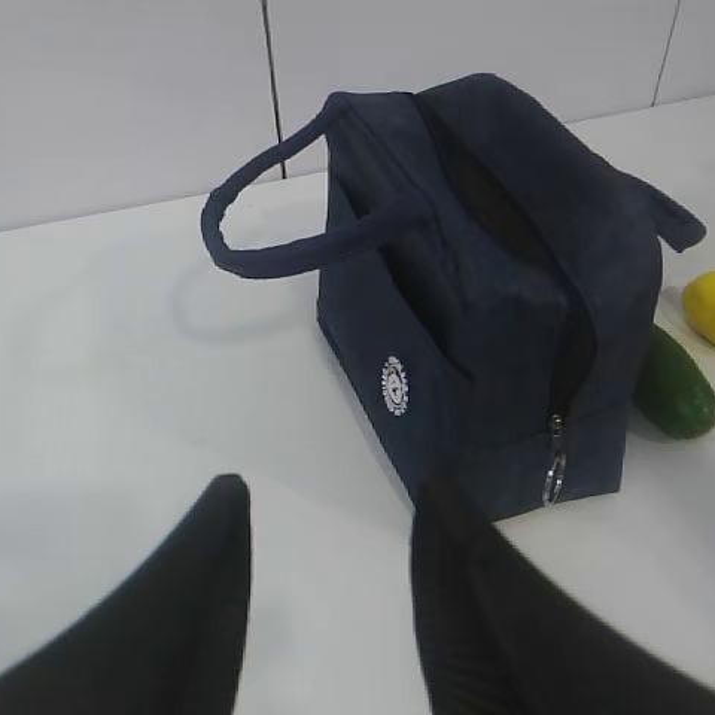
Prompt: Give the along-axis distance from the fingertip plane to the lunch bag located at (x=486, y=256). Use inches. No need to be exact. Tell me briefly.
Response: Approx. 9 in.

Prompt: In this image, how far are the gripper's fingertips from the cucumber located at (x=675, y=395) (inches)? No need to be exact. Tell me briefly.
Response: 16 in in a straight line.

Prompt: Estimate how much forward motion is left before the fingertips draw even with the white emblem located at (x=393, y=373). Use inches. No need to be exact. Tell me briefly.
Response: Close to 11 in.

Prompt: how far left-right is the lunch bag located at (x=486, y=256) relative to the hand
Use inches. No need to be exact. Tell me briefly.
Response: Roughly 3 in right.

